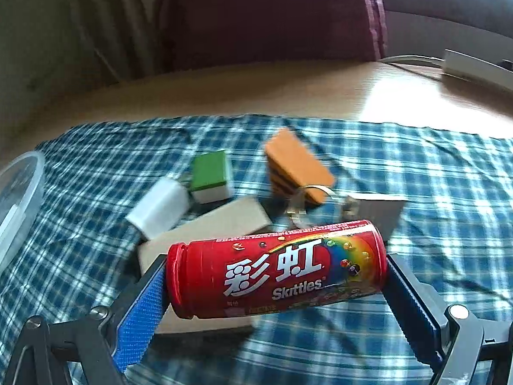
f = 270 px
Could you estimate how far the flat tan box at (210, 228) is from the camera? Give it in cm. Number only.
16.7
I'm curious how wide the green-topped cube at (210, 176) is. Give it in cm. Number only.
3.4
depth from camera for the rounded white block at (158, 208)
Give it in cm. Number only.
16.8
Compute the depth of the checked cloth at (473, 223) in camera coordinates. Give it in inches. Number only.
6.2
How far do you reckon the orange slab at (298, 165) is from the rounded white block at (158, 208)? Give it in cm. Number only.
10.3
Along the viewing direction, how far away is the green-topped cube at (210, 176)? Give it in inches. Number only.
7.8
